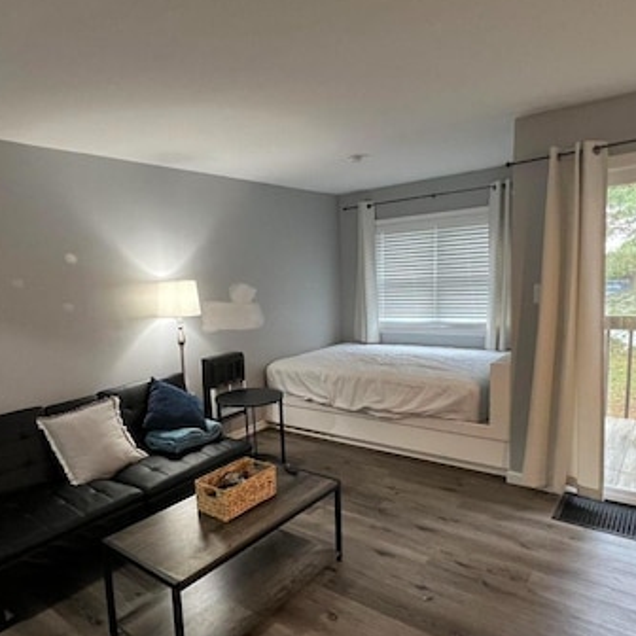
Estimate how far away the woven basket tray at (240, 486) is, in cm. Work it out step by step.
Edges: (197, 508), (277, 468)
Physical size ~ 41.6 cm
Apparent size = sqrt((277 - 197)**2 + (508 - 468)**2) = 89 px
Focal length ~ 470 px
Depth = focal length * physical size / apparent size = 470 * 41.6 / 89 = 219.7 cm
